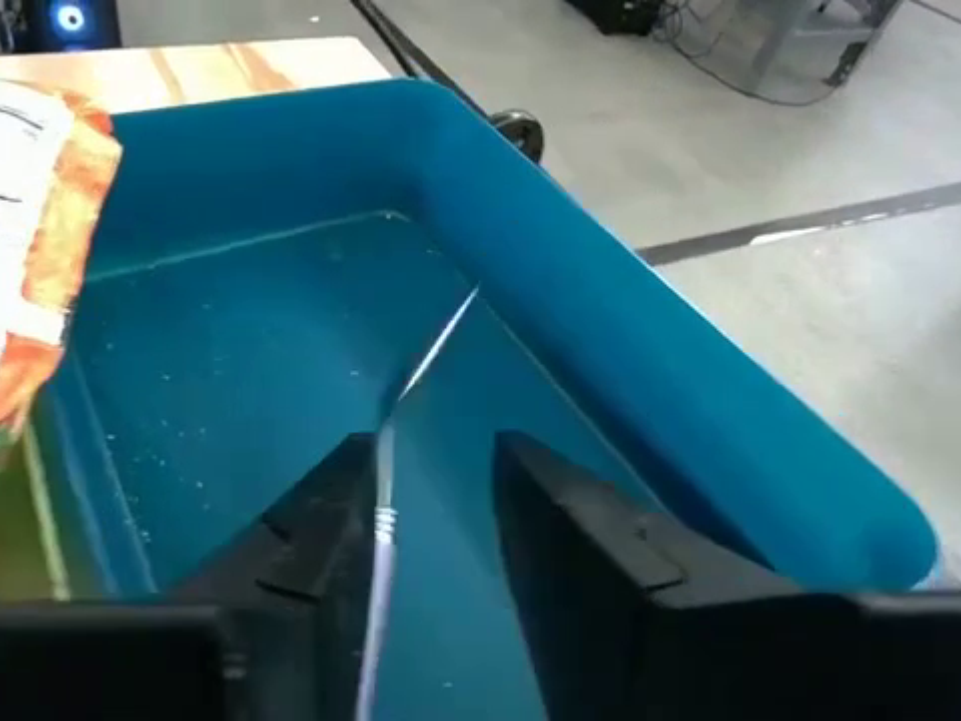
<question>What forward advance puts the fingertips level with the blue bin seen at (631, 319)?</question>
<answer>That'd be 12 centimeters.</answer>
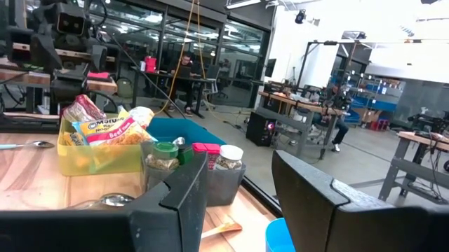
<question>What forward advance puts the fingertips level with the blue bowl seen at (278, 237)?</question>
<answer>That'd be 17 centimeters.</answer>
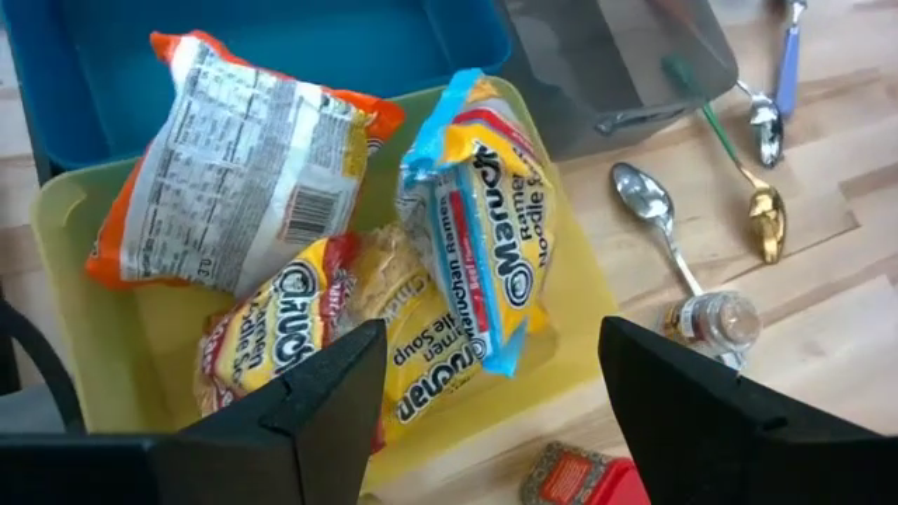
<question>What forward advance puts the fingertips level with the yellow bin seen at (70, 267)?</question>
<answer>That'd be 9 centimeters.</answer>
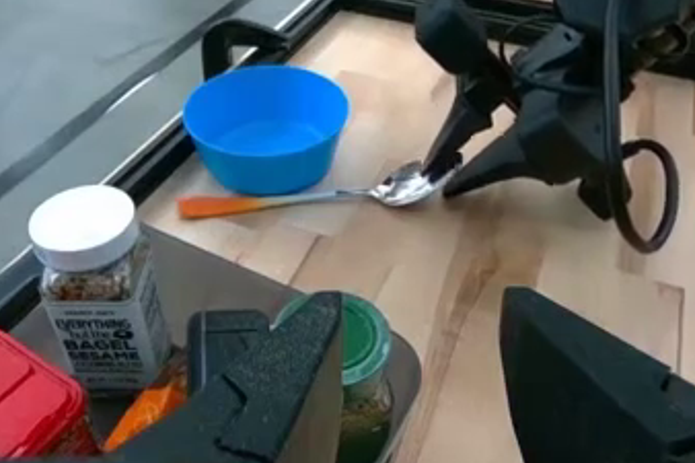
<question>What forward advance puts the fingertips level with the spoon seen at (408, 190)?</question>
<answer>That'd be 35 centimeters.</answer>
